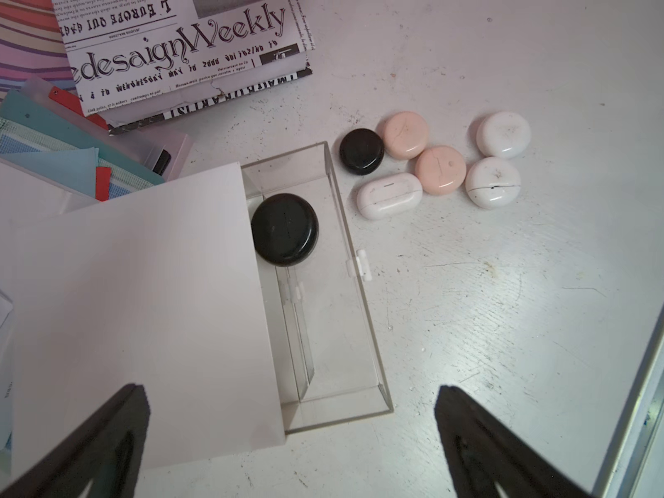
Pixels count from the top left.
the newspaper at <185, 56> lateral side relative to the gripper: left
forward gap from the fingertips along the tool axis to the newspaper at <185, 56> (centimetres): 29
